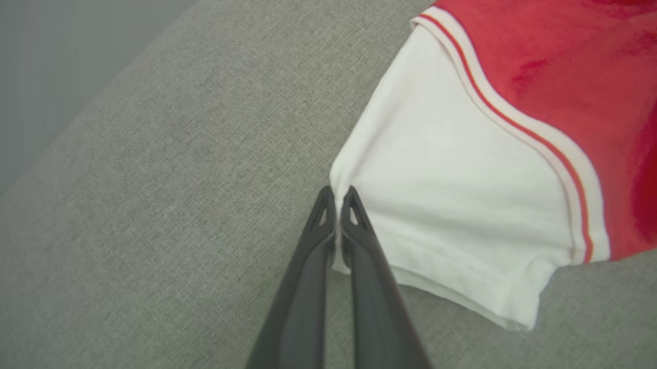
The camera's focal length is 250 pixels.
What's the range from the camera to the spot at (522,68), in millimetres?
138 mm
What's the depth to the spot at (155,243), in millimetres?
151 mm
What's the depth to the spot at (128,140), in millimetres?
175 mm
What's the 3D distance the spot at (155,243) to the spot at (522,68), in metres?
0.239 m
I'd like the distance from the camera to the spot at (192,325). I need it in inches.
5.4 in
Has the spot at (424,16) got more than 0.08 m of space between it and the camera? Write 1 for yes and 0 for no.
1
